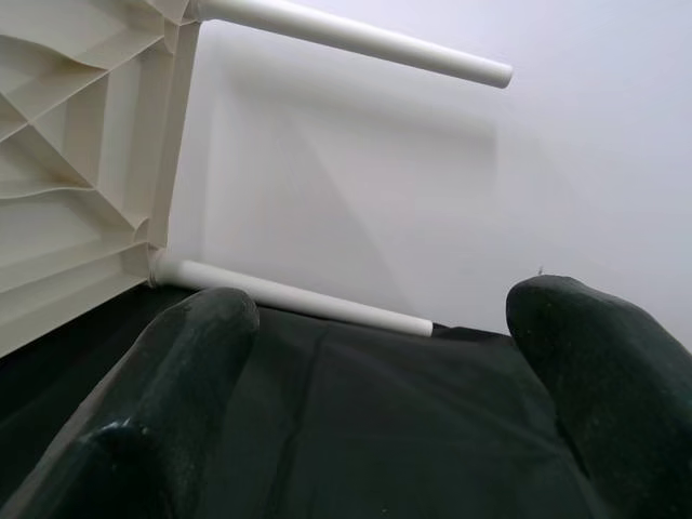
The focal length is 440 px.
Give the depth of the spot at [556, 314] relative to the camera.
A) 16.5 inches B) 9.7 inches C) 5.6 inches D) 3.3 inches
D) 3.3 inches
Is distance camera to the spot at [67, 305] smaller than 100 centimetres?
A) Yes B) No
A) Yes
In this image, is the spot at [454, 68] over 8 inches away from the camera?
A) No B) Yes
B) Yes
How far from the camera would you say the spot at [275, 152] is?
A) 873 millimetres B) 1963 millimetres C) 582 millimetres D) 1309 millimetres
C) 582 millimetres
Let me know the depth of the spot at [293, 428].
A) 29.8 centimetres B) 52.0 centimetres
A) 29.8 centimetres
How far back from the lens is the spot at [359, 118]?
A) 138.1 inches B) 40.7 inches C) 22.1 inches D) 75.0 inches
C) 22.1 inches
